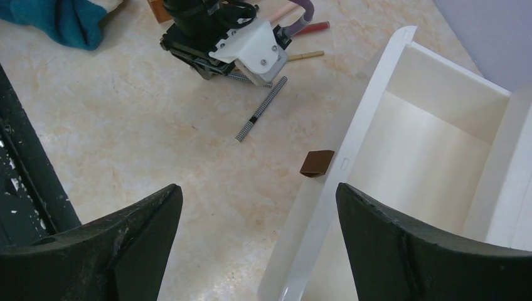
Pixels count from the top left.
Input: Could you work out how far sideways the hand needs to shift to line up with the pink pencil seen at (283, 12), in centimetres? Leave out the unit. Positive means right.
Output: 3.4
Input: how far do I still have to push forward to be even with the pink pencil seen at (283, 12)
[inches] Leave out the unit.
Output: 15.5
